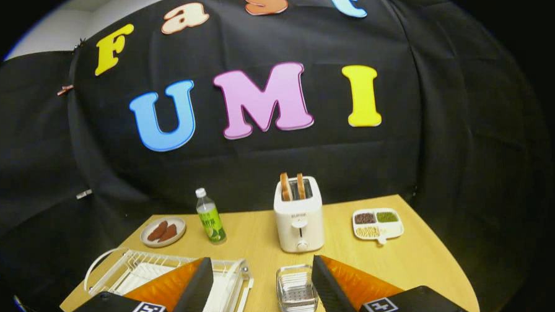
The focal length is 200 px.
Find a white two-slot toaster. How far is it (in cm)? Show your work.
Location: (298, 212)
Edges: (275, 216), (322, 213)
Size in pixels = √((322 − 275)² + (216 − 213)²) = 47 px
Actual size ≈ 11.2 cm
Depth = focal length × actual size / size in pixels = 200 × 11.2 / 47 = 47.7 cm
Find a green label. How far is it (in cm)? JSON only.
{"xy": [210, 217], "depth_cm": 57.1}
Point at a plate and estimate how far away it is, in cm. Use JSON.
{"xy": [174, 220], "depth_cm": 75.5}
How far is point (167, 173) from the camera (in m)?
0.822
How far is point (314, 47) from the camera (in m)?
0.604
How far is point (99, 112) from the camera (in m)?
0.714
